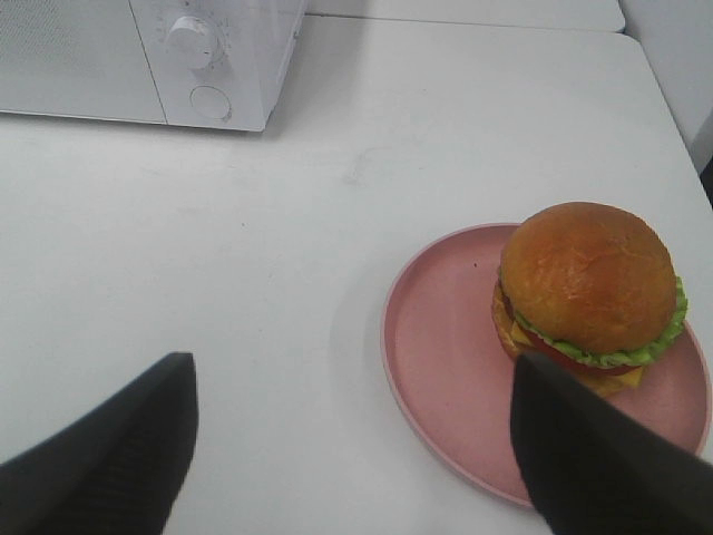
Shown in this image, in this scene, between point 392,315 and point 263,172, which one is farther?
point 263,172

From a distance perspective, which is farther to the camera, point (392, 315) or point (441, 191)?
point (441, 191)

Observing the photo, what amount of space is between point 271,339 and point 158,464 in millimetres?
297

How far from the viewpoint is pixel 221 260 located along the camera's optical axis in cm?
43.8

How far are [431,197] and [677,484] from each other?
42.0 centimetres

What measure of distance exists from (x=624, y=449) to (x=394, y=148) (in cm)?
46.2

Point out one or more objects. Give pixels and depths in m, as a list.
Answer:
- round pink plate [447,358]: 0.375 m

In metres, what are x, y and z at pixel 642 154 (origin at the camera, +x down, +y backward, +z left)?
(-0.086, -0.526, -0.267)

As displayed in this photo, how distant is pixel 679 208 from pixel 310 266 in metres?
0.32

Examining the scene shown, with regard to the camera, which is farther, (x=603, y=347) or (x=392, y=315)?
(x=392, y=315)

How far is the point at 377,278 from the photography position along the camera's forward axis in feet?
1.40

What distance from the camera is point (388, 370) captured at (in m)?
0.35

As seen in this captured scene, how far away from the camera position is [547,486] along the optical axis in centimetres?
10.4

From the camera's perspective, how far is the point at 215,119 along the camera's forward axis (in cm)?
51.0

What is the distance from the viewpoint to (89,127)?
1.779 feet

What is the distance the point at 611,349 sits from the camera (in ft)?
1.03

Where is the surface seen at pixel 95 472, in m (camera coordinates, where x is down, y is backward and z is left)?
(0.030, -0.073, 0.034)

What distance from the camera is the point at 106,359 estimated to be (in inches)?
15.01
